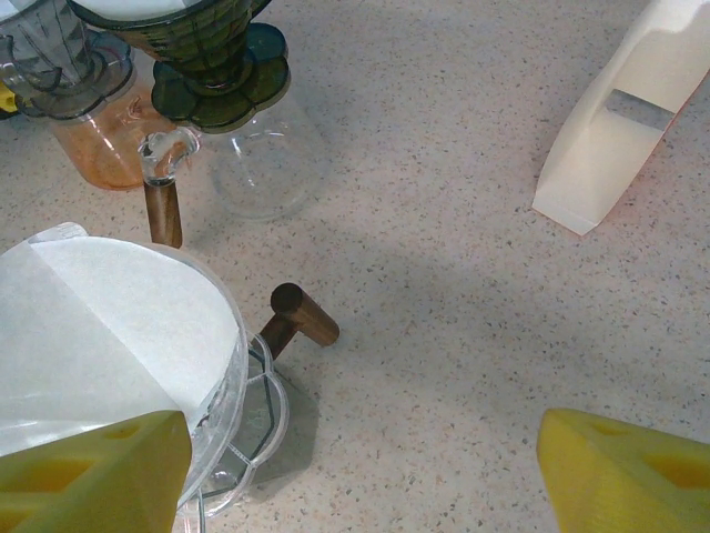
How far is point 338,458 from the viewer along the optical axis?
0.944 ft

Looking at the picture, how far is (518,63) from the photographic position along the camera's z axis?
0.413m

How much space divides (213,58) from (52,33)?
0.380 ft

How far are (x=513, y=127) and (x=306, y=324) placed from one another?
265 millimetres

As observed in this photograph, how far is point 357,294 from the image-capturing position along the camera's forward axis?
13.14 inches

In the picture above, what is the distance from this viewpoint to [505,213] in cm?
34.9

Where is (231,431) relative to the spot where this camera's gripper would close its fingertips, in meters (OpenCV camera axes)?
(-0.042, 0.017, 0.047)

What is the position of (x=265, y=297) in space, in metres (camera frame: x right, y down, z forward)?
(-0.071, 0.020, 0.341)

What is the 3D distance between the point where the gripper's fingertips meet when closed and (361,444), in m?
0.213

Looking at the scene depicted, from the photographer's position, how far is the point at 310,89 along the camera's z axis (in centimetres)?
42.7

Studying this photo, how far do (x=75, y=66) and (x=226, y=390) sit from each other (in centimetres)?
28.4

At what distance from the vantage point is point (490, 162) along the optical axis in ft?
1.214

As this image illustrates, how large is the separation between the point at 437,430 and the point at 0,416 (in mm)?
232

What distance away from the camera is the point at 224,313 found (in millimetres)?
146

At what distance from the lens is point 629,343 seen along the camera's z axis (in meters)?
0.298

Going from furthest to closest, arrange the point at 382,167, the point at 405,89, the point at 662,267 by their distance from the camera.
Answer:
the point at 405,89 → the point at 382,167 → the point at 662,267

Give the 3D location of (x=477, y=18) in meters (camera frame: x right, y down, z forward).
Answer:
(0.125, -0.260, 0.444)

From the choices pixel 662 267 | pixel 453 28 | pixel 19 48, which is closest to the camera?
pixel 19 48

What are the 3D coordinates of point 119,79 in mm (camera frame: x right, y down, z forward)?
(-177, -143, 321)

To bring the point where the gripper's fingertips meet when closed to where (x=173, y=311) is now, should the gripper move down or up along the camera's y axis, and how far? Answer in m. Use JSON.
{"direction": "up", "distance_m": 0.020}

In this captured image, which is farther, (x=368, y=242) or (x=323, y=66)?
(x=323, y=66)

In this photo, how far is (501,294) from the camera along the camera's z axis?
0.322 metres

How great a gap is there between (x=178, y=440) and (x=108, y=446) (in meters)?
0.017

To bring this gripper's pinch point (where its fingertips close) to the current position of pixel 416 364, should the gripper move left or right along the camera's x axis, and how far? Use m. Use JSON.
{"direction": "right", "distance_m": 0.041}

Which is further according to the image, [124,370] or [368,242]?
[368,242]

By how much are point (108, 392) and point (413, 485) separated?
0.629 feet
